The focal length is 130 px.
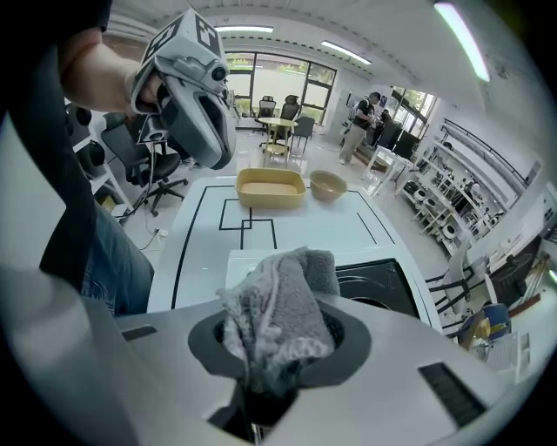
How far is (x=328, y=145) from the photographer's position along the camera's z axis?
3777 millimetres

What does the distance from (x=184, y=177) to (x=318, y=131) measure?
4.43m

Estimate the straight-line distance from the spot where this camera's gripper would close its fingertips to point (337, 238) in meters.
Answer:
0.23

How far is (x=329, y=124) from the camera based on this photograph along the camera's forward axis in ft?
12.07

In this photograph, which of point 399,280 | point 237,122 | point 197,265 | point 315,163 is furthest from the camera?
point 237,122

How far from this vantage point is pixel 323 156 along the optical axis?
2.99m

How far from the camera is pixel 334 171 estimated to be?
8.386 ft

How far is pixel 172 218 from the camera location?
47.83 inches

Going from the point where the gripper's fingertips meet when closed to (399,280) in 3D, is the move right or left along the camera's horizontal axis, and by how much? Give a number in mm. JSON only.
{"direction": "right", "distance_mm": 180}

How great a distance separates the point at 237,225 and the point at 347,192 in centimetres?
37.7

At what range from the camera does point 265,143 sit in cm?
275.7

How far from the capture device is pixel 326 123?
3811 millimetres

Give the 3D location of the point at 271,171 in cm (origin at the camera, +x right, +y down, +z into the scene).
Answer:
(-2.7, -15.6, 36.3)

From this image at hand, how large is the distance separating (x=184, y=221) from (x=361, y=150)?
5146mm

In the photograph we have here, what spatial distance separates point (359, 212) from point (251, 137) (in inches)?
154.60

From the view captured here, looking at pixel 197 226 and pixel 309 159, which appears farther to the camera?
pixel 309 159

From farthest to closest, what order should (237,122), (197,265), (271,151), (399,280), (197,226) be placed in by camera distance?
(237,122) → (271,151) → (197,226) → (197,265) → (399,280)

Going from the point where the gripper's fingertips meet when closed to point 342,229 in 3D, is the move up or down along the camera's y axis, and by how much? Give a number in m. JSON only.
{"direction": "up", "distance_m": 0.043}

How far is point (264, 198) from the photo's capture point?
287mm

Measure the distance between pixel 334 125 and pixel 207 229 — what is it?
5.18 m

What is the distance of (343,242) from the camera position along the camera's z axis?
0.28 meters

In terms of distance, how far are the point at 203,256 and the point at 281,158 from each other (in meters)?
2.71

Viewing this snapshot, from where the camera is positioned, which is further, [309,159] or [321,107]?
[321,107]

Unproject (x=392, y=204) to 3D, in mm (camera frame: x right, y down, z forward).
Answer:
(2240, -420, 2146)

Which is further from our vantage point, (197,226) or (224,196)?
(224,196)

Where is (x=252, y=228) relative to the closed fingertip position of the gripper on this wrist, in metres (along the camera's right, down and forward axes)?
(-0.051, -0.046, 0.165)

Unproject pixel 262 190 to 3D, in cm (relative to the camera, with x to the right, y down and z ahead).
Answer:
(-5.1, -9.7, 35.7)
